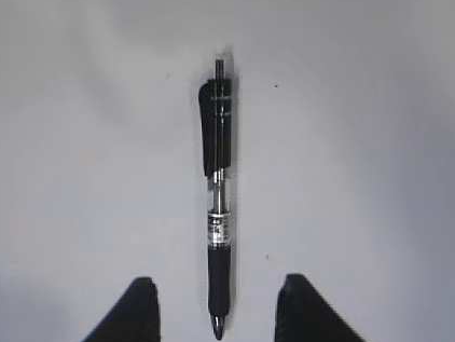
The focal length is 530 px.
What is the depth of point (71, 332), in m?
0.327
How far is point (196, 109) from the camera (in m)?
0.259
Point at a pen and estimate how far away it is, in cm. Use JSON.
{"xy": [215, 93], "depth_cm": 24.5}
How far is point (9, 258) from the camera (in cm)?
32.7
